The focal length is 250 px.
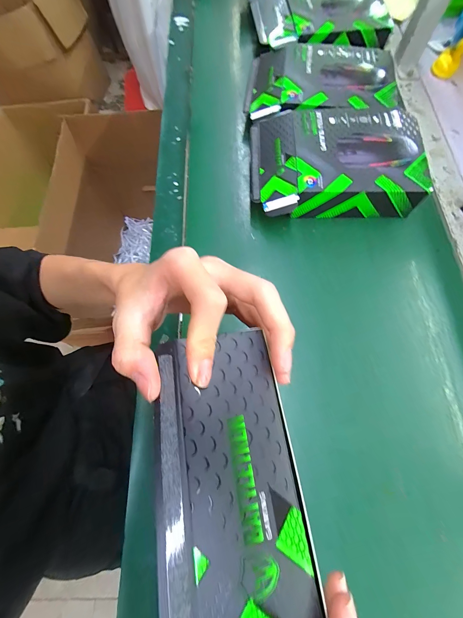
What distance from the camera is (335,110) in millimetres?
387

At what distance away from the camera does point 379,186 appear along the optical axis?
0.341 metres

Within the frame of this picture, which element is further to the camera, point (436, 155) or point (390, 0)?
point (390, 0)

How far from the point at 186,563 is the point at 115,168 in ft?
3.610

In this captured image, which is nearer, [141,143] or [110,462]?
[110,462]

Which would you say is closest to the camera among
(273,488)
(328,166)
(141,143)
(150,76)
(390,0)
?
(273,488)

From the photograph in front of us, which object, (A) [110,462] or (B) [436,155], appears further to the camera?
(B) [436,155]

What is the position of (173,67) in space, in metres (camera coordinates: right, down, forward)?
(-0.118, -0.493, 0.510)

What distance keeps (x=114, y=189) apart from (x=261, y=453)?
1.121m

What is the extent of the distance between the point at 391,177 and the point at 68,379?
1.850 feet

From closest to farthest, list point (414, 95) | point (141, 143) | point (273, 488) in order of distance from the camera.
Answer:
point (273, 488)
point (414, 95)
point (141, 143)

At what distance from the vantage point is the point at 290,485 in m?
0.126

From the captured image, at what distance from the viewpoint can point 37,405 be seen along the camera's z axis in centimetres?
31.6

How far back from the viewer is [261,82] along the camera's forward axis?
437 mm

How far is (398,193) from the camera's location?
34.2cm

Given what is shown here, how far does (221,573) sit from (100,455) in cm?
34.4

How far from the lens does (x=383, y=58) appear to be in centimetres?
42.2

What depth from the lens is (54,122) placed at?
942mm

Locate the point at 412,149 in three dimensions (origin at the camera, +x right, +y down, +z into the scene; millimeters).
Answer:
(256, -225, 352)

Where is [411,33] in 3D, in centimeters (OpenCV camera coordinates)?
(31.8, -48.7, 44.1)

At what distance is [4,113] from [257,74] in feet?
3.667

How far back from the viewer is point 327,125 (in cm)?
37.5

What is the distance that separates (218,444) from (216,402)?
0.020 metres
